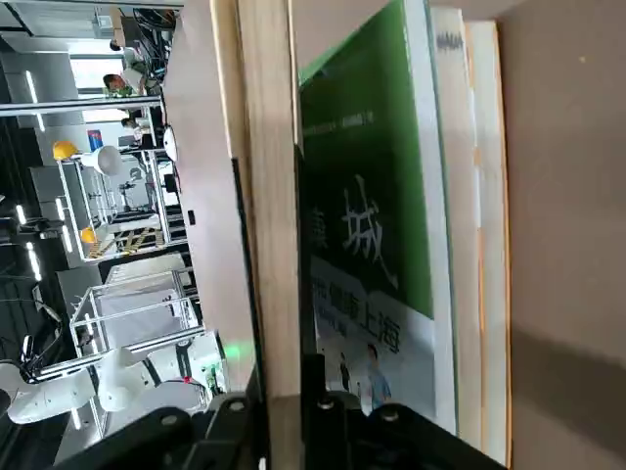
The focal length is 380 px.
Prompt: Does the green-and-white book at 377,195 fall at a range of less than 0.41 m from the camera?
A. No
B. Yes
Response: B. Yes

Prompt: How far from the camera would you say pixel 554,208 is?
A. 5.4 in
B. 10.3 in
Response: A. 5.4 in

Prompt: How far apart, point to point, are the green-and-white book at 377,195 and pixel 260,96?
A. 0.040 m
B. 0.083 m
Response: B. 0.083 m

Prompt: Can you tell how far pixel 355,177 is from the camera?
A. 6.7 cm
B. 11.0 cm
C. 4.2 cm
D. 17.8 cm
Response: D. 17.8 cm

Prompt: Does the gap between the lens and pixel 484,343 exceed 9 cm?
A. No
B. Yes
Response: B. Yes

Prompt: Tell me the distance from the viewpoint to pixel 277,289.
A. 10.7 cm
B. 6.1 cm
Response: A. 10.7 cm

